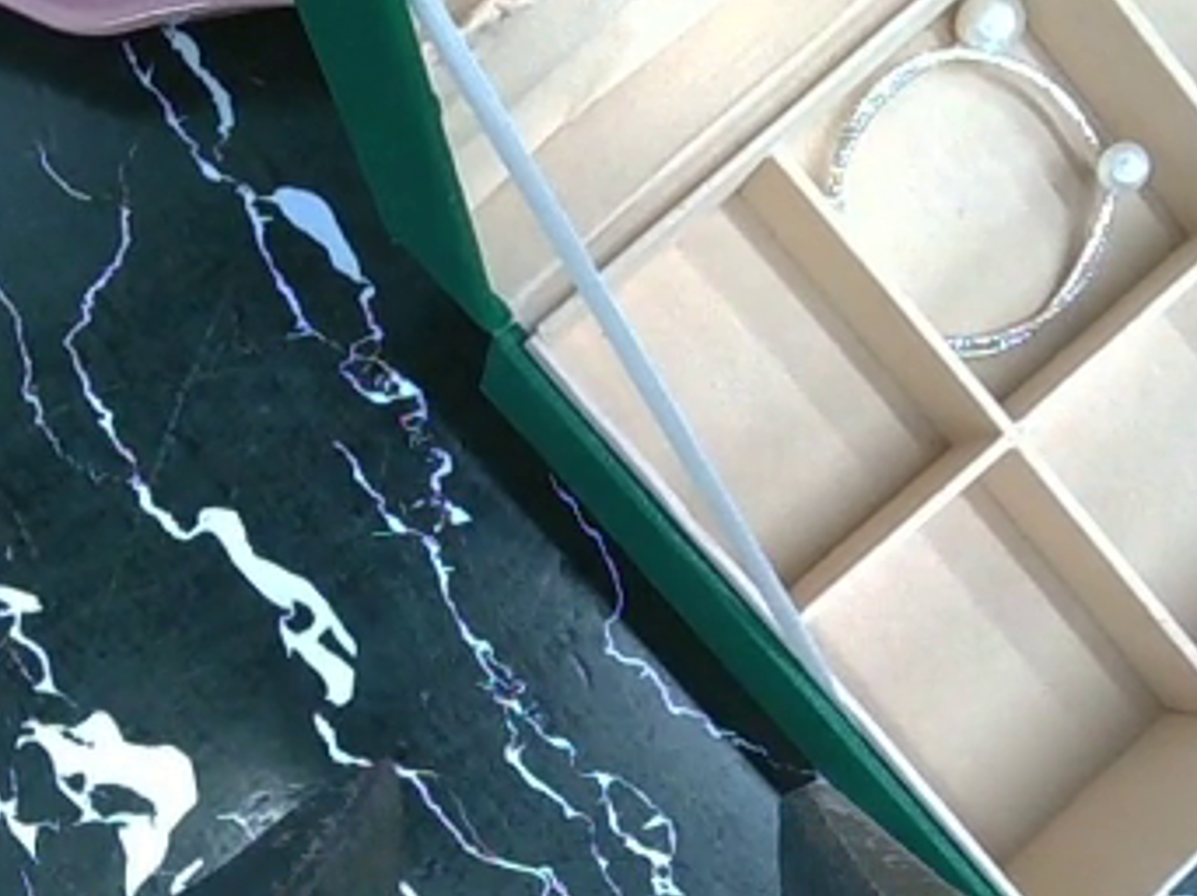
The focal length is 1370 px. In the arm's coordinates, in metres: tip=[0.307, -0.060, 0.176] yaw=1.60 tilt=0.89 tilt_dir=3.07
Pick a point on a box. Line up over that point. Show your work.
Box: at (1055, 593)
Going straight down, the gripper lands at: (509, 737)
Error right in the picture ~ 0.129 m
Error up in the picture ~ 0.035 m
Picture right, in the arm's axes = (cos(yaw), sin(yaw)) = (cos(1.60), sin(1.60)) = (-0.029, 1.000)
Picture up, in the arm's axes = (-sin(yaw), cos(yaw)) = (-1.000, -0.029)
Move = error right * picture right + error up * picture up = 0.129 * (-0.029, 1.000) + 0.035 * (-1.000, -0.029) = (-0.039, 0.128) m
New position = tip + move = (0.307, -0.060) + (-0.039, 0.128) = (0.268, 0.068) m
Distance to move = sqrt((-0.039)**2 + 0.128**2) = 0.134 m
Lined up before the move (within 0.02 m)? 0.134 >= 0.02, so no
